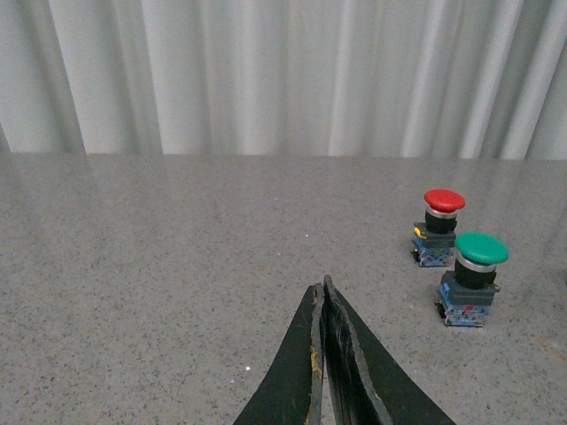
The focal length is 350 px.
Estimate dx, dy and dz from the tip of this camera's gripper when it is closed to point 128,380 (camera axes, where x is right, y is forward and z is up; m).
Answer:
(-0.120, 0.146, -0.096)

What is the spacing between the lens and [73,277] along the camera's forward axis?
13.80 inches

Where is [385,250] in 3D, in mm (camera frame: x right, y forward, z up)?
(115, 397, -36)

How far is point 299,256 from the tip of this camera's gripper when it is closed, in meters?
0.284

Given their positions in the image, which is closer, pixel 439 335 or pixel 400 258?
pixel 439 335

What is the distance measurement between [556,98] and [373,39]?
357 mm

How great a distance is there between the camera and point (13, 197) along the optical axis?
0.512 metres

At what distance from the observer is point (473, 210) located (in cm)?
48.7

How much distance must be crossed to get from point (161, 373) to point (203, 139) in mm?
497

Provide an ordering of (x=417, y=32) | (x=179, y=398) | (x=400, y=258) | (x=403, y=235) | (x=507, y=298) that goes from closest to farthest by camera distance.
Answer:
1. (x=179, y=398)
2. (x=507, y=298)
3. (x=400, y=258)
4. (x=403, y=235)
5. (x=417, y=32)

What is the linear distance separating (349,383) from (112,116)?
70.4cm

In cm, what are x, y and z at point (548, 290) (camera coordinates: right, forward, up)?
(25.6, 33.7, -7.0)

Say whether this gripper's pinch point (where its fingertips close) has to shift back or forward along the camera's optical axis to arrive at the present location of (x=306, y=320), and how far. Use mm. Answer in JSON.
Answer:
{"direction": "back", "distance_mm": 21}

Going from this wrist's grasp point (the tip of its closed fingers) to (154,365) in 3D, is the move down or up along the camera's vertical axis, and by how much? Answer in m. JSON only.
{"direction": "down", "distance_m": 0.090}

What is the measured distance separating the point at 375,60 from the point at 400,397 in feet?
2.080

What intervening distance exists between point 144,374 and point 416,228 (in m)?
0.282

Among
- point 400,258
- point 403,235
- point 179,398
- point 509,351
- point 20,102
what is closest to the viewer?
point 179,398

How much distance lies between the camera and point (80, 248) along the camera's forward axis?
0.396 metres

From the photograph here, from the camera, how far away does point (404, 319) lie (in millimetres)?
303

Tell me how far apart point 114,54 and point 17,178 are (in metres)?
0.265

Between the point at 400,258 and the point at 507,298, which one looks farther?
the point at 400,258

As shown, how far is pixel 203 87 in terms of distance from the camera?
0.627 meters

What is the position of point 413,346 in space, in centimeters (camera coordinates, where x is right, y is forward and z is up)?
(10.3, 27.7, -10.1)

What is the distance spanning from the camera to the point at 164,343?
0.908 ft

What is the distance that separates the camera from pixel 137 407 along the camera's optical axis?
0.755 ft

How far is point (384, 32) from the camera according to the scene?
0.581 meters

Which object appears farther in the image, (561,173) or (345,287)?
(561,173)
